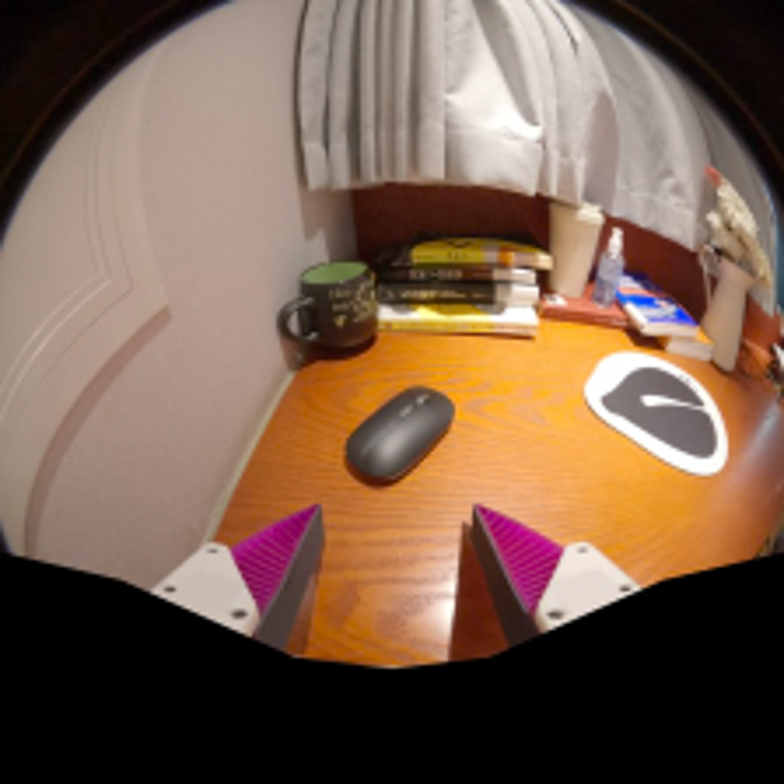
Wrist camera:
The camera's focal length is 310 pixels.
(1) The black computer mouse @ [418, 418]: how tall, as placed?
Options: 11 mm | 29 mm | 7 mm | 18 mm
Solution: 29 mm
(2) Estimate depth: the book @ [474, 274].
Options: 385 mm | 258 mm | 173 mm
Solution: 385 mm
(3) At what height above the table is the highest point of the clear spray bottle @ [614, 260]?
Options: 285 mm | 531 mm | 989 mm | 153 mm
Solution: 153 mm
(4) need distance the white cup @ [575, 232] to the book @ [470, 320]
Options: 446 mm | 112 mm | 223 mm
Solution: 223 mm
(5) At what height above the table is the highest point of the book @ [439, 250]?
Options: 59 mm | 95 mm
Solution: 95 mm
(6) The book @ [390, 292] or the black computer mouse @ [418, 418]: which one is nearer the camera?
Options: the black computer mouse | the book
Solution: the black computer mouse
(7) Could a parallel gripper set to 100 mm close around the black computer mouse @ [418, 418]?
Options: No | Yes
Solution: Yes
